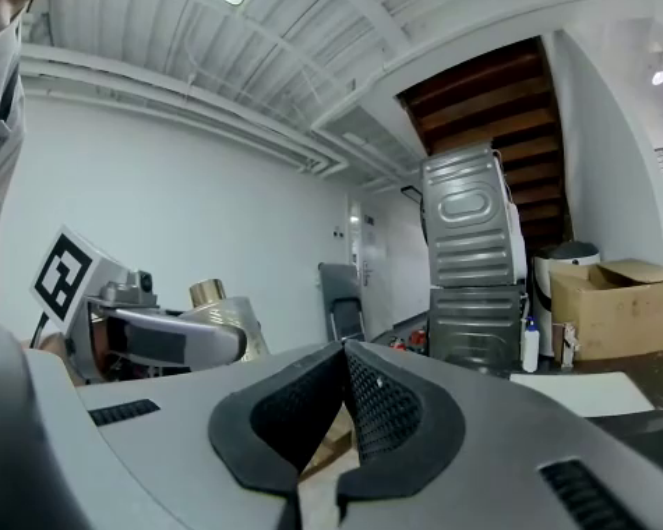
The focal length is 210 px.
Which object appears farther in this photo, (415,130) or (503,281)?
(415,130)

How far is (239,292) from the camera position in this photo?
5.757 ft

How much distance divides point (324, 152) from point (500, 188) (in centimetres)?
169.4

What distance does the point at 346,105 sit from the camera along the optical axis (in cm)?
137.3

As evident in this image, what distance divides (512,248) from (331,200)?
216.3 cm

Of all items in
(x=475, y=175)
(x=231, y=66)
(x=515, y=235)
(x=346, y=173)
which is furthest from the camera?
(x=346, y=173)

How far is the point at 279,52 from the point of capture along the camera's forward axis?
1107 millimetres

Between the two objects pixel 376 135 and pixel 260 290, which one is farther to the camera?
pixel 376 135

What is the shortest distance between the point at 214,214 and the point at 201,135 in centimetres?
76.5

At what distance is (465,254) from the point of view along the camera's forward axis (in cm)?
103.2

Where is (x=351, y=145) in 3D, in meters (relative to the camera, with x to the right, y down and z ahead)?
(0.198, -1.241, 1.972)

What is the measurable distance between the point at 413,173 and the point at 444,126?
1.116 meters

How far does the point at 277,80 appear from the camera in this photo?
54.32 inches

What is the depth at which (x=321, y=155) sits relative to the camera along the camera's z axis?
2145 millimetres

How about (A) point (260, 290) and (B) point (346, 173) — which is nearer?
(A) point (260, 290)

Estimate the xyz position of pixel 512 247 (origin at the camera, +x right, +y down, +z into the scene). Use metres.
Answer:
(0.923, -0.067, 0.863)

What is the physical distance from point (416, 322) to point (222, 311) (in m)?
4.151

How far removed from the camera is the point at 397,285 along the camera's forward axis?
347.9cm

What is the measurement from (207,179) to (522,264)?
231.9cm

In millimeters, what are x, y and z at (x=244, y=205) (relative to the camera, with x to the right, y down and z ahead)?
(-811, -539, 1835)

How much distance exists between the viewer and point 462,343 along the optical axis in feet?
3.375

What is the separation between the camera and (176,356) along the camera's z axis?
114mm

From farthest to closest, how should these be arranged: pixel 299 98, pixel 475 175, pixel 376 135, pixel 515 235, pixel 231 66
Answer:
pixel 376 135 > pixel 299 98 > pixel 231 66 > pixel 475 175 > pixel 515 235
